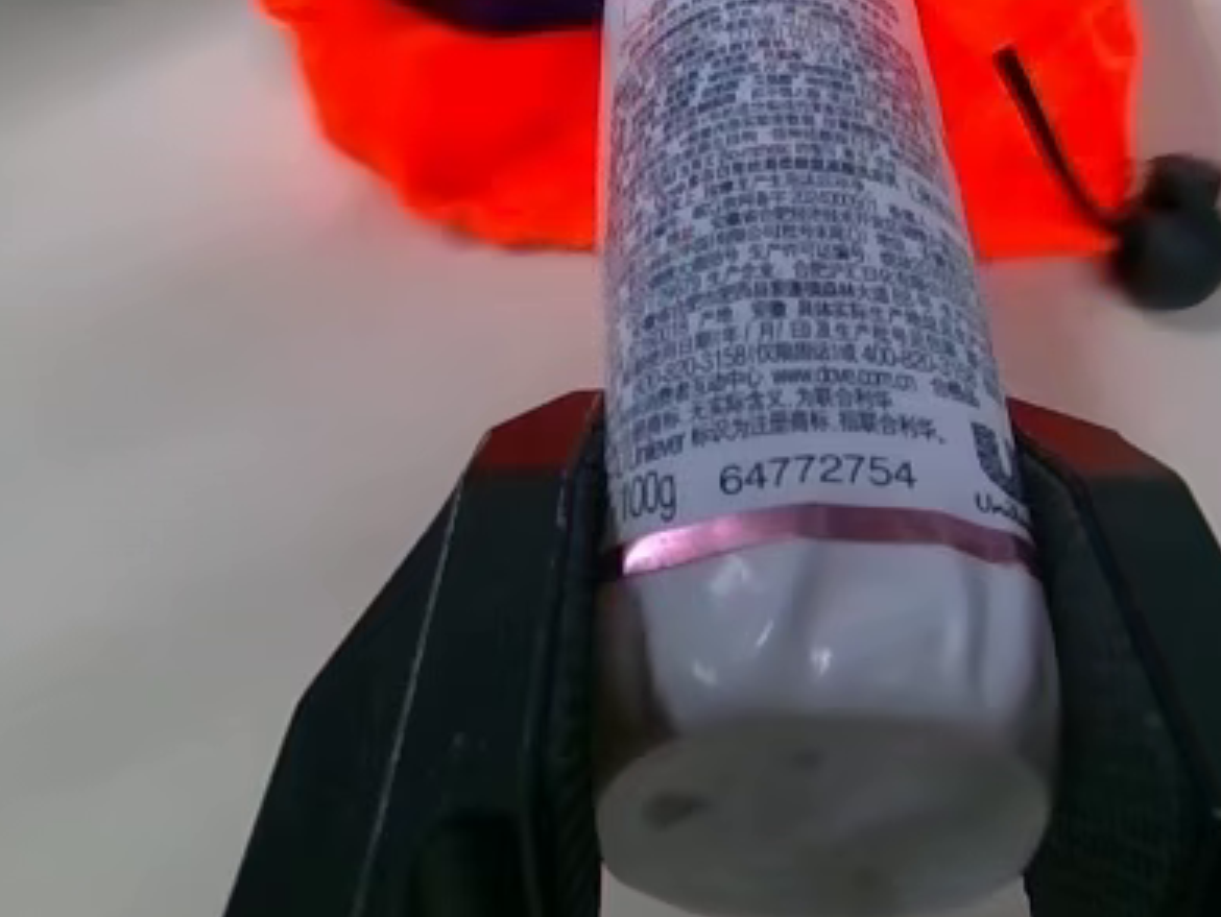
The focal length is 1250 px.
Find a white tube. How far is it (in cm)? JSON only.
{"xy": [771, 139], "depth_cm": 9.5}
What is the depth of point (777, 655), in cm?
6.7
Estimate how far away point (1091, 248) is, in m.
0.166
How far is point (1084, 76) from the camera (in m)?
0.164
